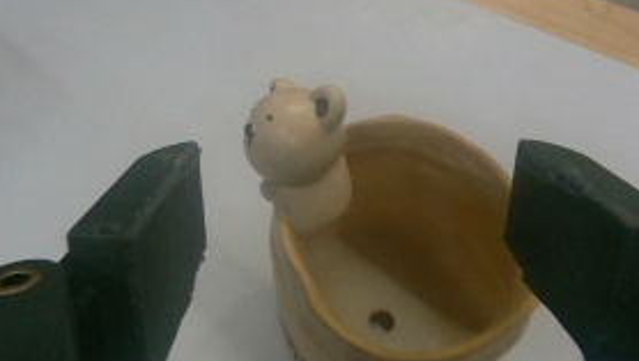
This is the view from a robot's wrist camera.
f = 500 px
Operator: depth from camera for the beige bear-figure pot @ (398, 306)
In meters, please. No need to be exact.
Robot: 0.19 metres.
Operator: I want to know how far the spot at pixel (279, 44) is from the camera. In meters, please. No need to be exact.
Robot: 0.31 metres.
Operator: Please compare the spot at pixel (541, 323) and the spot at pixel (605, 352) and say which is nearer to the camera.
Robot: The spot at pixel (605, 352).
Operator: The spot at pixel (120, 159) vs the spot at pixel (286, 288), which is nearer the lens?
Robot: The spot at pixel (286, 288).
Operator: In this picture, how far from the camera is the spot at pixel (97, 74), in meters? No need to be exact.
Robot: 0.29 metres.
Operator: Is the spot at pixel (81, 123) more distant from the camera than 0.2 metres?
Robot: Yes.
Operator: Report the point-to-point distance between the beige bear-figure pot @ (398, 306) and the spot at pixel (286, 288). In meters, please. No need to be exact.
Robot: 0.07 metres.
